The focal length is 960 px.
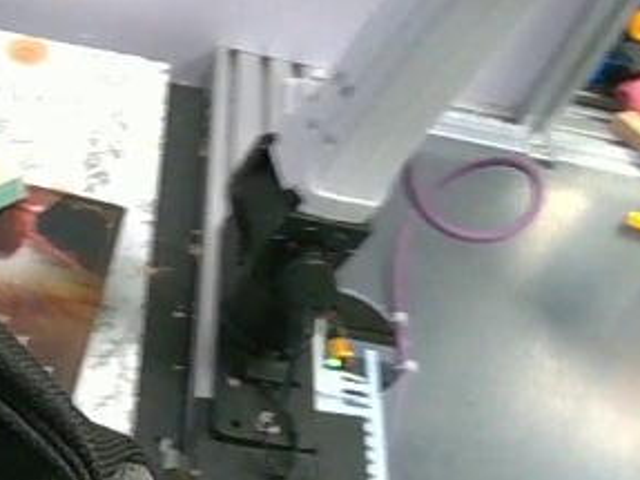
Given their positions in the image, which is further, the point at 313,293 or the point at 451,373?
the point at 451,373

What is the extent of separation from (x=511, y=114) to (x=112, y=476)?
0.867m

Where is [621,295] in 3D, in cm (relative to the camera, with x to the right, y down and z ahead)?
(23.6, 4.8, 84.0)

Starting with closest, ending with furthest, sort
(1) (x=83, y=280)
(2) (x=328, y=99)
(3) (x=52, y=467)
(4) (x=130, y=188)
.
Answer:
(3) (x=52, y=467)
(2) (x=328, y=99)
(1) (x=83, y=280)
(4) (x=130, y=188)

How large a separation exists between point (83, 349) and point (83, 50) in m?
0.330

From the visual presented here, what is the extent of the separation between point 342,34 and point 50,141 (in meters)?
0.290

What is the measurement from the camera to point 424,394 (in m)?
0.701

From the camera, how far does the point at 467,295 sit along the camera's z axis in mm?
783

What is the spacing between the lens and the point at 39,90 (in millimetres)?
791

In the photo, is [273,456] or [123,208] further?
[123,208]

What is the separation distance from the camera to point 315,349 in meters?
0.696

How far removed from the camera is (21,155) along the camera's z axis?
0.735m

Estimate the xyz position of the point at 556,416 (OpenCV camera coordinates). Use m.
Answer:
(0.165, 0.129, 0.729)

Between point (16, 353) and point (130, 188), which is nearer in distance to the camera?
point (16, 353)

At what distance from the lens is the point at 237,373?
651 millimetres

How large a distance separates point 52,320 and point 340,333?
0.212 meters

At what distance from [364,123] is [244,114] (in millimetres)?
332

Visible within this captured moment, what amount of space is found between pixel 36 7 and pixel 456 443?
51.5 centimetres

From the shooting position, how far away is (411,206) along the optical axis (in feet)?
2.738

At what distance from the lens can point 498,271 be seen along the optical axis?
0.813 metres

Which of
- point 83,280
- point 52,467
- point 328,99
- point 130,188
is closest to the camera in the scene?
point 52,467

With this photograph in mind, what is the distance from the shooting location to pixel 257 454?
0.619 m

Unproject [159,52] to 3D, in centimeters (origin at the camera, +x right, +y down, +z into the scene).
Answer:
(-14.9, -17.1, 89.5)
